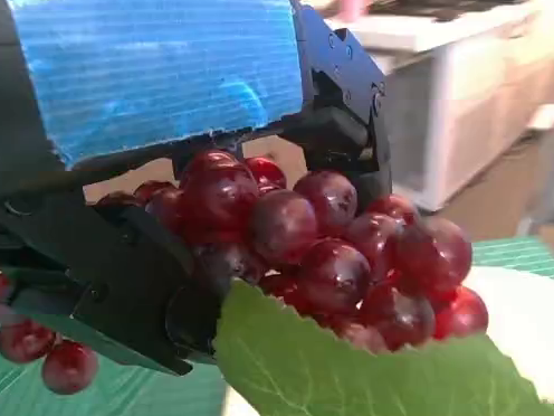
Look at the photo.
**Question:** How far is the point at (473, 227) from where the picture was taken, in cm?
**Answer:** Roughly 179.7 centimetres.

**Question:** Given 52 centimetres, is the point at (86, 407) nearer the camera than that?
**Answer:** yes

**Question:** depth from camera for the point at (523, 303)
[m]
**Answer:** Roughly 0.286 metres from the viewpoint.

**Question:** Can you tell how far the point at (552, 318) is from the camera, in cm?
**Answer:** About 27.7 centimetres.

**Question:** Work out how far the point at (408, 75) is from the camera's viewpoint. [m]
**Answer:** Its depth is about 1.714 metres.

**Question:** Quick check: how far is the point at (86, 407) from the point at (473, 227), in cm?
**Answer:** ~178.0 centimetres

